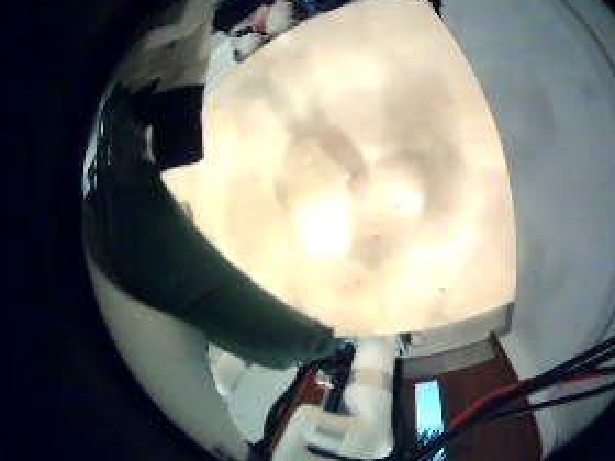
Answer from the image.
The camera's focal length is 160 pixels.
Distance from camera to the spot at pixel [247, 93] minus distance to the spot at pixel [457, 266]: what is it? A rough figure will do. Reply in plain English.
Measured from the camera, the spot at pixel [247, 93] sits behind the spot at pixel [457, 266] by 151 millimeters.
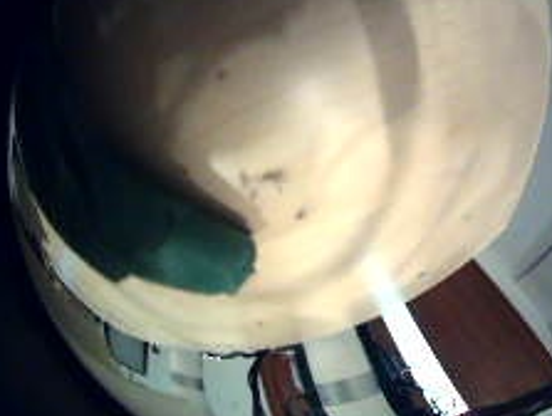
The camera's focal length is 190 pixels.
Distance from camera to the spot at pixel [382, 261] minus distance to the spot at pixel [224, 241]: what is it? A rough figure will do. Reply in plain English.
Measured from the camera, the spot at pixel [382, 261] sits behind the spot at pixel [224, 241] by 44 millimeters.
